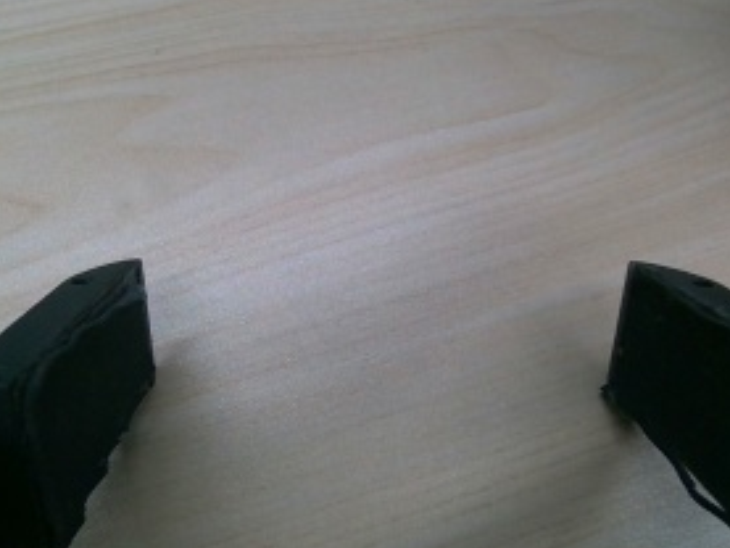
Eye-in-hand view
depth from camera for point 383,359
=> roughly 10.7 centimetres
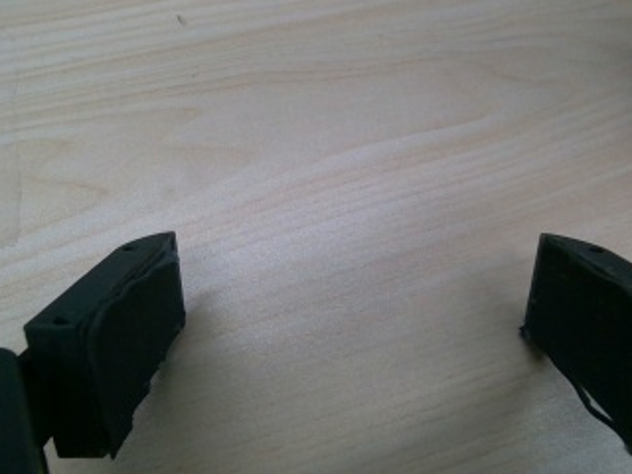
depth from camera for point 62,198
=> roughly 12.2 centimetres
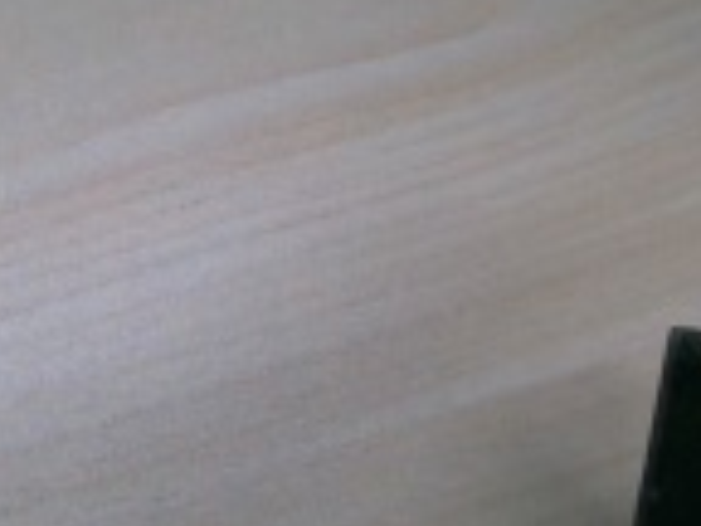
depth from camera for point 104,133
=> roughly 12.6 centimetres
